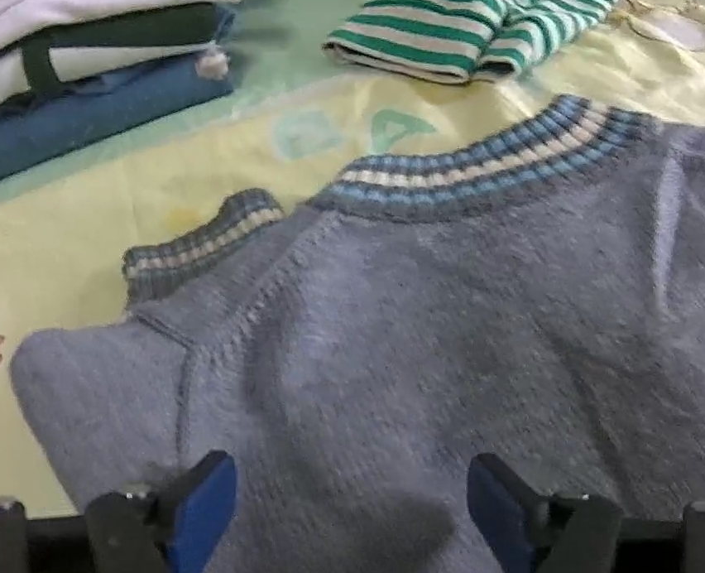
Operator: What's the depth of the grey sweater at 586,329 in this frame? Give it in millimetres. Number only.
Robot: 204
Operator: What is the distance between the camera and pixel 84,408? Give it in millimetres. Number only.
Robot: 170
Operator: Could you check which is nearer to the camera, pixel 316,296 or the yellow sheet at 48,228?
Robot: pixel 316,296
